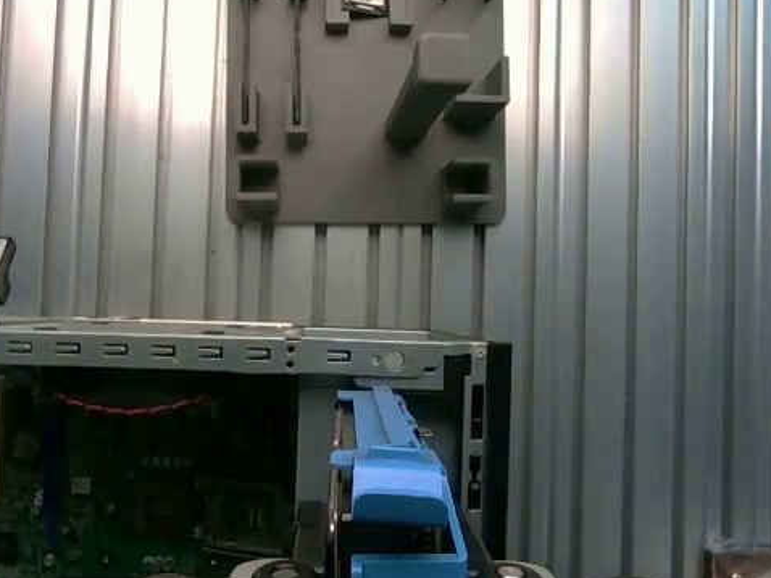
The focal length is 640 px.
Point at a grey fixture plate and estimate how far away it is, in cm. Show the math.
Pixel: (366, 68)
Edges: (228, 76), (508, 76)
Apparent size = 508 - 228 = 280 px
True size ~ 20.0 cm
Distance from the camera = focal length * true size / apparent size = 640 * 20.0 / 280 = 45.7 cm
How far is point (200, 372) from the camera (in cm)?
31.2
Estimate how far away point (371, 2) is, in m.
0.467
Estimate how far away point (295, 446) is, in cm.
32.3
